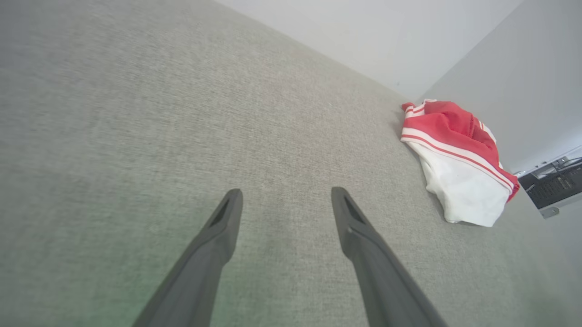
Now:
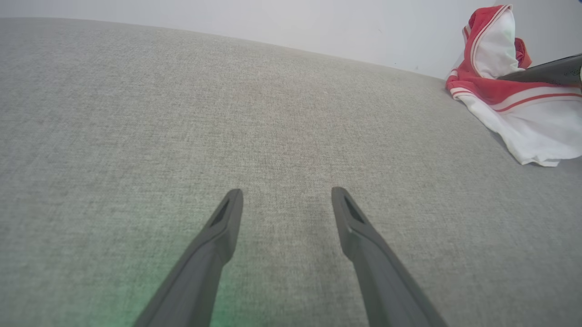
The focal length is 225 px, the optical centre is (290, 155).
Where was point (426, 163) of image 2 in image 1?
[392, 180]
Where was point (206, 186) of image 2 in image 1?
[244, 173]
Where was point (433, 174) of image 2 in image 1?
[395, 189]
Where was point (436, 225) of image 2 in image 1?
[391, 226]
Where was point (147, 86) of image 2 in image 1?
[186, 66]
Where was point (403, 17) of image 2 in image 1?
[399, 36]
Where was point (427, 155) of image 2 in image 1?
[394, 173]
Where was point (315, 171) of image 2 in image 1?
[319, 173]
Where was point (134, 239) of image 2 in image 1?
[194, 206]
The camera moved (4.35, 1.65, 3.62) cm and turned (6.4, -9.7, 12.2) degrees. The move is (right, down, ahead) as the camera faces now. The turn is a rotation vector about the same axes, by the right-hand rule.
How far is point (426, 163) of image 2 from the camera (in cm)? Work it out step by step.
Match in image 1: (392, 180)
Lens distortion: small
With the camera's turn undone = (392, 180) rotated by (-6.4, 9.7, -12.2) degrees = (450, 180)
Parallax in x = 450 - 426 = 24 px
Pixels from centre = 450 - 290 = 160 px
Depth = (focal length * move right - pixels from centre * move ahead) / parallax = (225 * 4.35 - 160 * 3.62) / 24 = (978.75 - 579.2) / 24 = 399.55 / 24 = 16.6 cm
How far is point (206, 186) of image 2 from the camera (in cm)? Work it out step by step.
Match in image 1: (244, 173)
Lens distortion: small
With the camera's turn undone = (244, 173) rotated by (-6.4, 9.7, -12.2) degrees = (290, 203)
Parallax in x = 290 - 206 = 84 px
Pixels from centre = 290 - 290 = 0 px
Depth = (focal length * move right - pixels from centre * move ahead) / parallax = (225 * 4.35 - 0 * 3.62) / 84 = (978.75 - 0) / 84 = 978.75 / 84 = 11.7 cm
